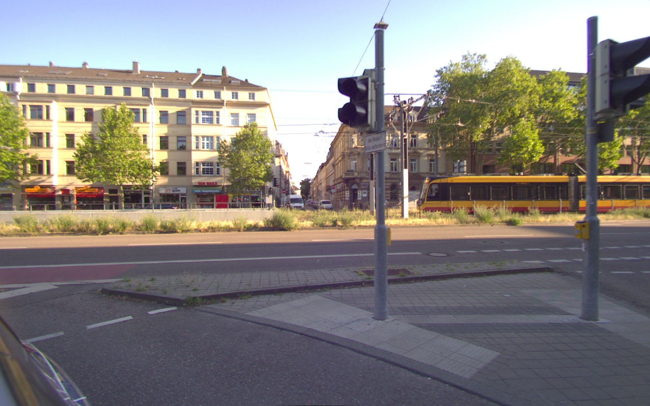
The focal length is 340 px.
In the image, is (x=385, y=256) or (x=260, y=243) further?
(x=260, y=243)

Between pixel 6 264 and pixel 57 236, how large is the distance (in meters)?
6.40

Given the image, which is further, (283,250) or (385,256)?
(283,250)

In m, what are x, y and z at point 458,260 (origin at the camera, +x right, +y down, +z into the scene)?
(3.25, 1.34, 7.94)

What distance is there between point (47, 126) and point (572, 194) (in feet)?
193

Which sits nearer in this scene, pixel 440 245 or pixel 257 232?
pixel 440 245

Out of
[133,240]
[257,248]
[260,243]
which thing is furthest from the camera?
[133,240]

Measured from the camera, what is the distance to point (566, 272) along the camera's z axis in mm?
6658

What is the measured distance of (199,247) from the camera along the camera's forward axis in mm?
10434

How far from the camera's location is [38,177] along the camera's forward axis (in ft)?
141

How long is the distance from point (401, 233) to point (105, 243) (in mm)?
10849

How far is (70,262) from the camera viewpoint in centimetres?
821

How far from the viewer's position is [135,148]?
40690 millimetres

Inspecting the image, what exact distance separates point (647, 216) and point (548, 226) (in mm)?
10410

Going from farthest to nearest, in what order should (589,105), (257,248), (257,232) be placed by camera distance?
(257,232), (257,248), (589,105)

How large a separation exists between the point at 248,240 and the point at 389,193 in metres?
42.4

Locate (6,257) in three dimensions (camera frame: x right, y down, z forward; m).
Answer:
(-8.21, 1.42, 8.84)

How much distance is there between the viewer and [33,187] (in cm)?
4341

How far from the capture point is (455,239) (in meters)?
12.0

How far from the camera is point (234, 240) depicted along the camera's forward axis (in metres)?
12.2

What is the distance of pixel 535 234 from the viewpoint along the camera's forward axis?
13.3 metres

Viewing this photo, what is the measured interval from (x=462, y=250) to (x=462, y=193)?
79.7 ft

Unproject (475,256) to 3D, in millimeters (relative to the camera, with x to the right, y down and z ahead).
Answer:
(3946, 1341, 8560)
